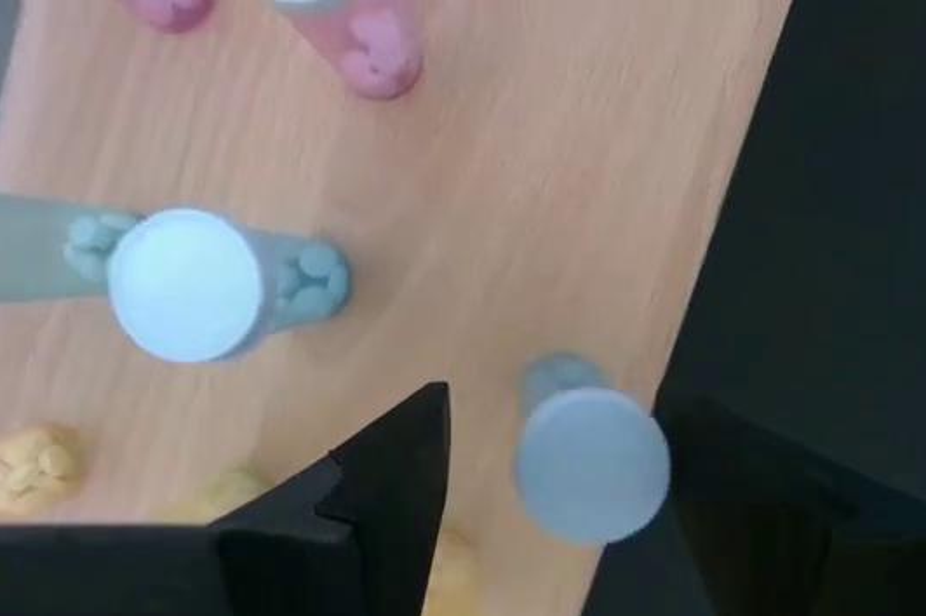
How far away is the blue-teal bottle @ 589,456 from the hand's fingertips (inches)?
~1.0 in
